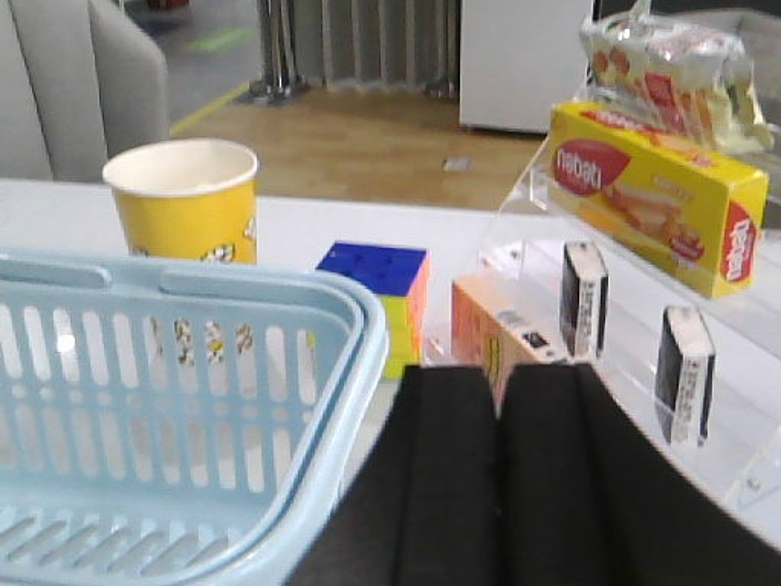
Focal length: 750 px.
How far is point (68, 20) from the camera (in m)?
1.639
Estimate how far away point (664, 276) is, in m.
0.549
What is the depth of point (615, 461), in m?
0.088
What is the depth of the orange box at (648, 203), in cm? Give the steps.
True size ≈ 9.0 cm
Edges: (630, 248), (676, 136)
Size in the image = √((676 − 630)² + (248 − 136)²) = 121 px
Distance = focal length × true size / size in the image = 750 × 9.0 / 121 = 55.8 cm
